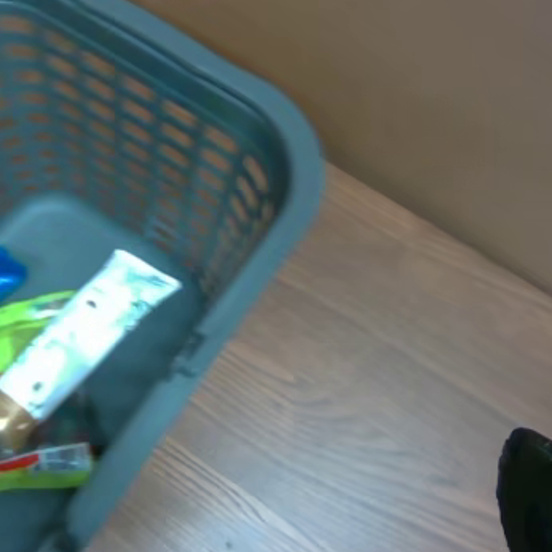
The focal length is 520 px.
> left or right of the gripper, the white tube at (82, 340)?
Left.
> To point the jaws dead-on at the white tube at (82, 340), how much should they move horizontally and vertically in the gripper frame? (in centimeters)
Left 11.7 centimeters; down 17.6 centimeters.
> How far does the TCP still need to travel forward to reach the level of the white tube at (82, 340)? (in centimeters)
About 30.4 centimeters.
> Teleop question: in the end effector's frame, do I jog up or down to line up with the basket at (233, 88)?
Up.
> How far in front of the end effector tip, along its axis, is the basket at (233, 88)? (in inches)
About 10.4 inches.
